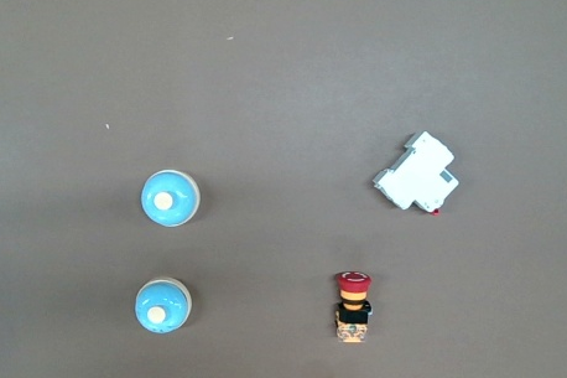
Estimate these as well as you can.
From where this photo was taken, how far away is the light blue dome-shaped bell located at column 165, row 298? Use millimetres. 537
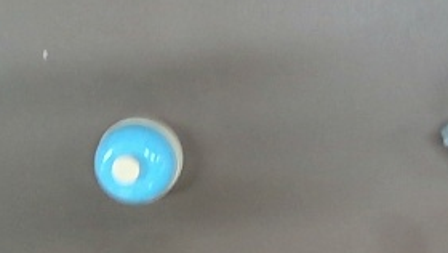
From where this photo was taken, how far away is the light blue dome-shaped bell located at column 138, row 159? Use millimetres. 434
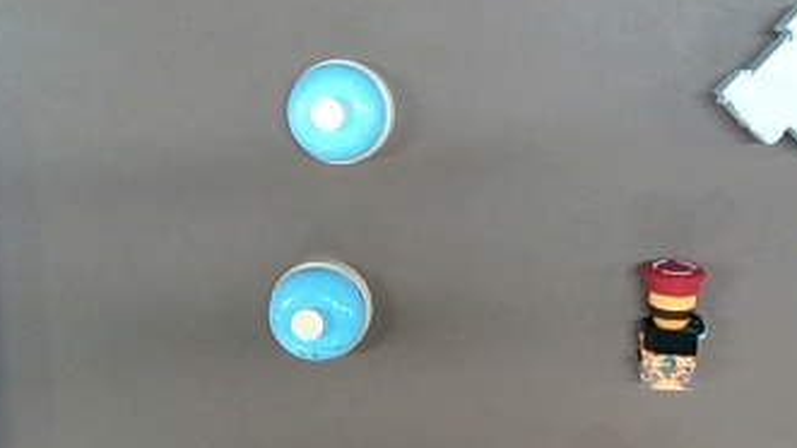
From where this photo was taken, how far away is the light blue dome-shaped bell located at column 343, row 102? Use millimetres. 538
